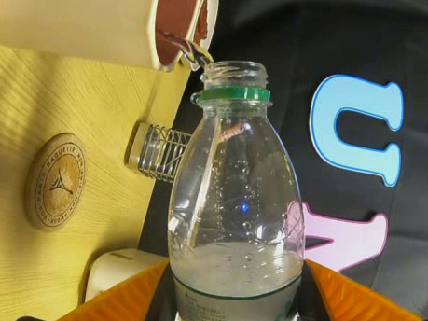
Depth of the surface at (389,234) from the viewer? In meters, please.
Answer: About 0.701 meters from the camera.
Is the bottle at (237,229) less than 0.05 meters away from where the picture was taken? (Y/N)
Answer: N
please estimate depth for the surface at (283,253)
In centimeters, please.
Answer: Close to 11.7 centimeters.
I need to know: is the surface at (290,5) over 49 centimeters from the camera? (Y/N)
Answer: Y
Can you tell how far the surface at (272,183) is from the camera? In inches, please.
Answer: It's about 4.7 inches away.
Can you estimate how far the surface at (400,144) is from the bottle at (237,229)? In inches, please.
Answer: They're about 32.6 inches apart.
